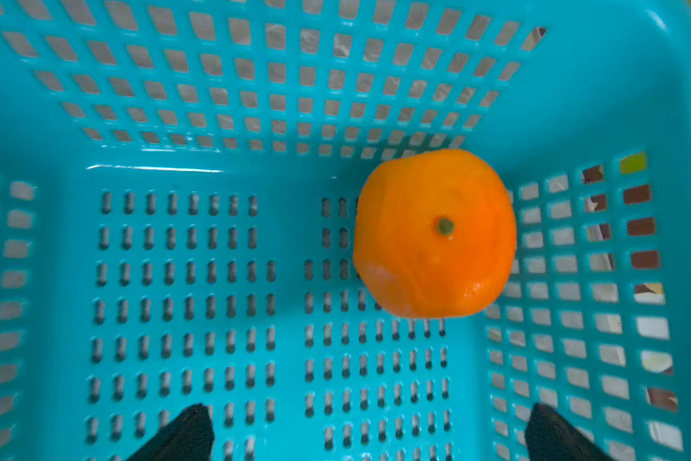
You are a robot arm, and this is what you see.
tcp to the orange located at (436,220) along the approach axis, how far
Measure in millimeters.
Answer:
57 millimeters
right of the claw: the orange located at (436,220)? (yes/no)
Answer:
yes
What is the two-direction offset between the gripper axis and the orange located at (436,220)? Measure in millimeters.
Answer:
right by 26 millimeters, up by 35 millimeters
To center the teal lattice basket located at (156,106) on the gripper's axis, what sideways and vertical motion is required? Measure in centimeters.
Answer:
left by 8.1 centimeters, up by 7.4 centimeters
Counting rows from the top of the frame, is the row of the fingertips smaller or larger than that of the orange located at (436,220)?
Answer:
larger
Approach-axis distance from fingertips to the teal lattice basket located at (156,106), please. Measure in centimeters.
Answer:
6.9 centimeters
